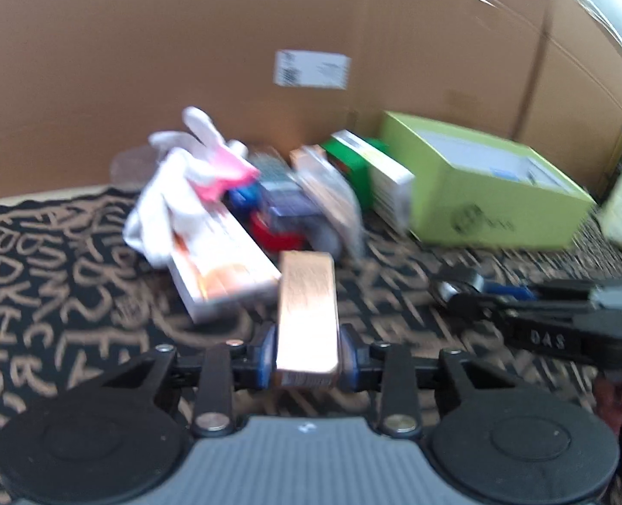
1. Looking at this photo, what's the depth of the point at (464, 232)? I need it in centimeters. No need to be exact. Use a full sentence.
The camera is separated from the point at (464, 232) by 31cm.
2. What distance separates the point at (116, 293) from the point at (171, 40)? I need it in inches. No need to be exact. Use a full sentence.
The estimated distance from the point at (171, 40) to the point at (116, 293) is 10in.
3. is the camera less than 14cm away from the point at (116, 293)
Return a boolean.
False
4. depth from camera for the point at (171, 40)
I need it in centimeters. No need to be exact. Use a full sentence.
Relative to the camera, the point at (171, 40) sits at a depth of 25cm.
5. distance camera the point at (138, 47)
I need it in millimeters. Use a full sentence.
From where the picture was taken, the point at (138, 47) is about 243mm away.
